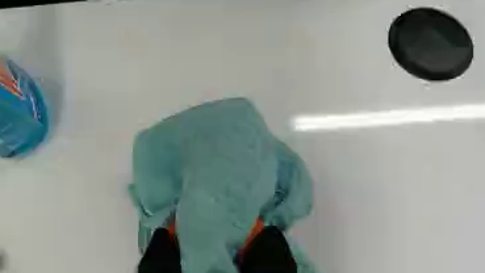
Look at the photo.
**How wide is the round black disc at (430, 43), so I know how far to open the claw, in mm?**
My estimate is 90 mm.

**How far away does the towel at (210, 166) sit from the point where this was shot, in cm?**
13.1 cm, roughly.

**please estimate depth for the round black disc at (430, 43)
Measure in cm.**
It's 33.2 cm away.

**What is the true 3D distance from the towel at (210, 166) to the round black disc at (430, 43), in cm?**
Roughly 33.5 cm in a straight line.

